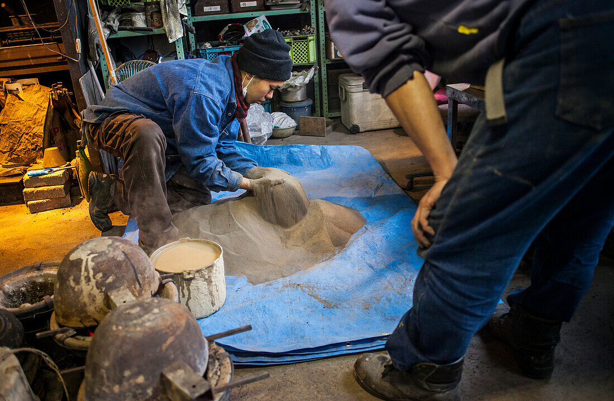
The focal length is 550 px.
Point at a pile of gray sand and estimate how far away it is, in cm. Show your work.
Pixel: (272, 228)
Edge pixels: (178, 228), (363, 224)
Size in the image = sqrt((363 - 178)**2 + (228 - 224)**2) = 185 px
Actual size ~ 93.6 cm
Distance from the camera = focal length * actual size / size in the image = 550 * 93.6 / 185 = 278.3 cm
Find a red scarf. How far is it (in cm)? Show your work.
Pixel: (239, 91)
Edge pixels: (234, 53), (243, 120)
Size in the image = sqrt((243 - 234)**2 + (120 - 53)**2) = 68 px
Actual size ~ 35.6 cm
Distance from the camera = focal length * actual size / size in the image = 550 * 35.6 / 68 = 287.9 cm
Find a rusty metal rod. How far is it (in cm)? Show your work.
Pixel: (241, 382)
Edge pixels: (212, 390), (268, 374)
Size in the image = sqrt((268 - 212)**2 + (390 - 374)**2) = 58 px
Actual size ~ 16.8 cm
Distance from the camera = focal length * actual size / size in the image = 550 * 16.8 / 58 = 159.3 cm
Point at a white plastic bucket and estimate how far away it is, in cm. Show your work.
Pixel: (195, 273)
Edge pixels: (173, 242), (218, 309)
Size in the image = sqrt((218 - 173)**2 + (309 - 242)**2) = 81 px
Actual size ~ 33.0 cm
Distance from the camera = focal length * actual size / size in the image = 550 * 33.0 / 81 = 224.1 cm
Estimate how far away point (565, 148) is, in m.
1.37
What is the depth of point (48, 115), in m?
4.09
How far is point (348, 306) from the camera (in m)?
2.34
